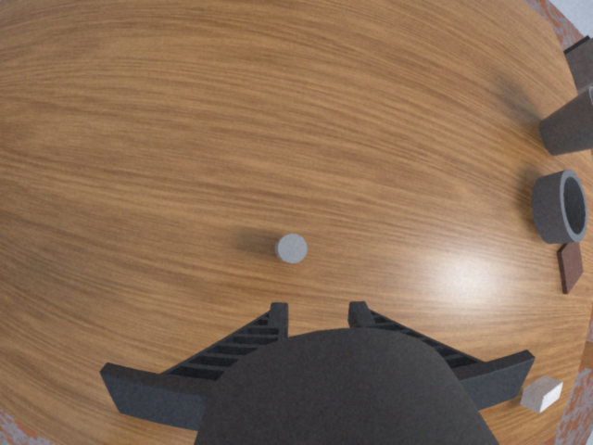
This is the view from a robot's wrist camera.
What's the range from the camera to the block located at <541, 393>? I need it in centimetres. 21.9 centimetres
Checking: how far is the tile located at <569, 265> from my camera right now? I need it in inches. 10.6 inches
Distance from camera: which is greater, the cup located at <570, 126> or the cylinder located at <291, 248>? the cup
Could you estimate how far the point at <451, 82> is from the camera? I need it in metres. 0.273 metres
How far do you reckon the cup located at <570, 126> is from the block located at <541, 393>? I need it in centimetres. 35.9 centimetres
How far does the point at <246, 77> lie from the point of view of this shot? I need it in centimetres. 23.5 centimetres
